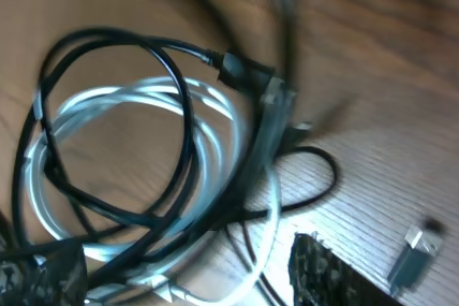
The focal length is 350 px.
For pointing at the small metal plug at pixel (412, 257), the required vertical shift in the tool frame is down.
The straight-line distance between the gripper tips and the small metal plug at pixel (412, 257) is 0.18 metres.
